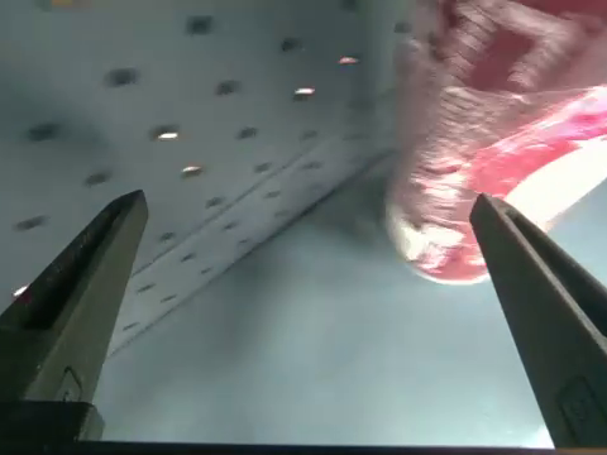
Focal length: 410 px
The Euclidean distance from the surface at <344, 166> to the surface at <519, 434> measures 0.15 m.
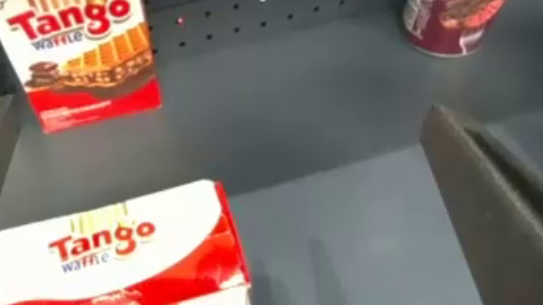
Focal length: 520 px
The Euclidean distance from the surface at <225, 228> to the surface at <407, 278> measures 0.18 m.
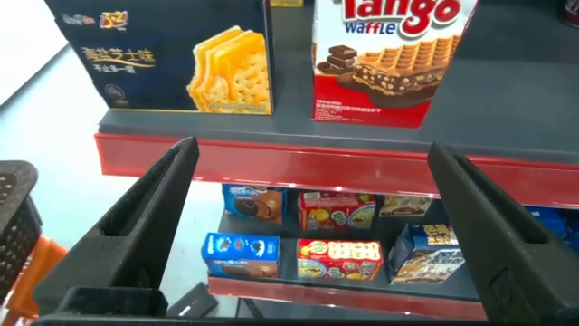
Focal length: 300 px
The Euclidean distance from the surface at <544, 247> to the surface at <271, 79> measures 0.21 m.
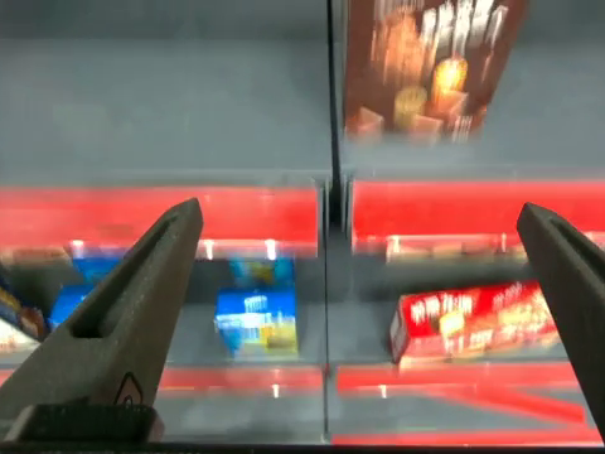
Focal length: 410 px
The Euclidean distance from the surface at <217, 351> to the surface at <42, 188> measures 0.43 m.
